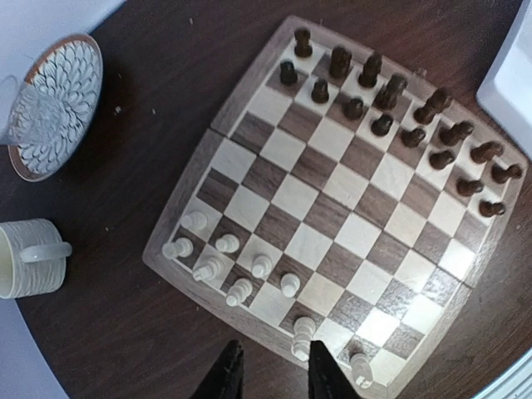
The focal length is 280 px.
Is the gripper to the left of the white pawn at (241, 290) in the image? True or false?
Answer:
false
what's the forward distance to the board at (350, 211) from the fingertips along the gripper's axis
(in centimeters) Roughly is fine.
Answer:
14
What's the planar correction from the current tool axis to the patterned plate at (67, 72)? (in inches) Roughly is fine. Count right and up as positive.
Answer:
[-12, 6]
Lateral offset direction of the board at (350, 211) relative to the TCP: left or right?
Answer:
right
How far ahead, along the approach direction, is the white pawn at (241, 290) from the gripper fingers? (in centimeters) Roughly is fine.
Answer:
10
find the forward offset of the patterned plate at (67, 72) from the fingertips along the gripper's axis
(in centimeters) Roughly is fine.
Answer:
28
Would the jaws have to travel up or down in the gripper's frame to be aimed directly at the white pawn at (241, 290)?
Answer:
down
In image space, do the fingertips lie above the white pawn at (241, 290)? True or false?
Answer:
false
